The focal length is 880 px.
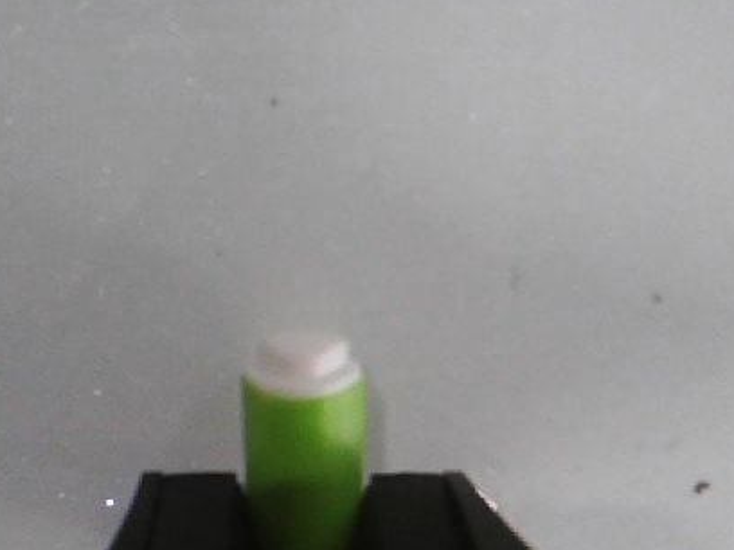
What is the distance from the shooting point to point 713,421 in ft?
0.427

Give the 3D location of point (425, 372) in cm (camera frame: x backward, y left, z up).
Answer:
(-12.4, -0.8, -1.4)

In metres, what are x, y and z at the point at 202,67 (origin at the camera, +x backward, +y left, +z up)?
(-0.113, 0.021, 0.027)

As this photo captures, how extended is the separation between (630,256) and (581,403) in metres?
0.022

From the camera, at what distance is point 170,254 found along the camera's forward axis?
117mm

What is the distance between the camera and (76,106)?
0.368 ft

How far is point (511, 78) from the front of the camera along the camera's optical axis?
0.385 feet

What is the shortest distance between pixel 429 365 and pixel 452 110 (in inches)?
1.37

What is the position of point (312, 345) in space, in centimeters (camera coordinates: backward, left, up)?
(-10.3, 0.6, -0.8)

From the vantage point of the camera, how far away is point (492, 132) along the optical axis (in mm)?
118

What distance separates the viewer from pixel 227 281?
0.119 m

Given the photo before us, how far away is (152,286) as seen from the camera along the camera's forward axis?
11.8 cm

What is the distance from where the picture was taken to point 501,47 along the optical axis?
0.382 ft

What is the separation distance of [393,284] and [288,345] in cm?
2.3

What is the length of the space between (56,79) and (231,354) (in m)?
0.043

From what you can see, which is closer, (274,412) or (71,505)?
(274,412)

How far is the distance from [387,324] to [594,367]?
30mm

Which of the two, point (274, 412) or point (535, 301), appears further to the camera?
point (535, 301)

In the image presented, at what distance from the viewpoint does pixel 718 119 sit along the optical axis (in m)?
0.121

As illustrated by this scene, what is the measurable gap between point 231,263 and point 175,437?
0.026 m
